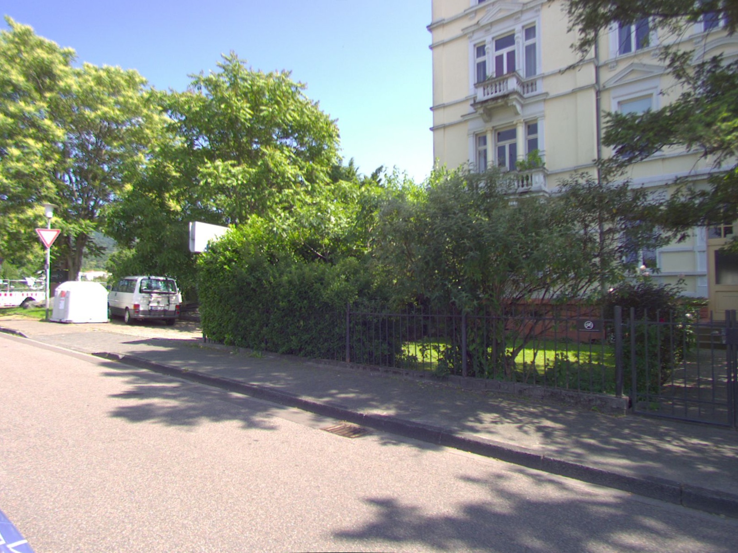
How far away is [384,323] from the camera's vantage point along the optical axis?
863 centimetres

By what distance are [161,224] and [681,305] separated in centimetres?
1661

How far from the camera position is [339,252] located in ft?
37.5

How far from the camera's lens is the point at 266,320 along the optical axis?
31.8 ft

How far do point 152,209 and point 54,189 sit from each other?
7.24m

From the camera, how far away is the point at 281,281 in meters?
9.27

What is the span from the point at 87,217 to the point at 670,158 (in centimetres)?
2672

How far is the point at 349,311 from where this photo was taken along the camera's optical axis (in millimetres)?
8335

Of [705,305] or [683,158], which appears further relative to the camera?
[683,158]

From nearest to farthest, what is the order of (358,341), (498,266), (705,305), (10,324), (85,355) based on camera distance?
(498,266), (358,341), (85,355), (705,305), (10,324)

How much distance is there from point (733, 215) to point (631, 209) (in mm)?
2381

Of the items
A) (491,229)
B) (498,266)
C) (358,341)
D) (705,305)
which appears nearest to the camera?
(491,229)

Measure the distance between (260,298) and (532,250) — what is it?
5534mm

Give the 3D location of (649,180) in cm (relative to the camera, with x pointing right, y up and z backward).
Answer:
(927, 309, -1574)

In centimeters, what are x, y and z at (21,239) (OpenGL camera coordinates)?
(-1898, 196, -2418)

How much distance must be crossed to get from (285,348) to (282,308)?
31.5 inches

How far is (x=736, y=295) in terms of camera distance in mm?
14583

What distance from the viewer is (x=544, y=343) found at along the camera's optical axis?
7.26m

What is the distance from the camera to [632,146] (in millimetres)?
6095

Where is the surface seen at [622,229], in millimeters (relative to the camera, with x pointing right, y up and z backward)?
(4259, 776, -7984)

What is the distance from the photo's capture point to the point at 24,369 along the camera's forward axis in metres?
8.07

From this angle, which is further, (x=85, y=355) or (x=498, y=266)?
(x=85, y=355)

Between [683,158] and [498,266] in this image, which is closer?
[498,266]
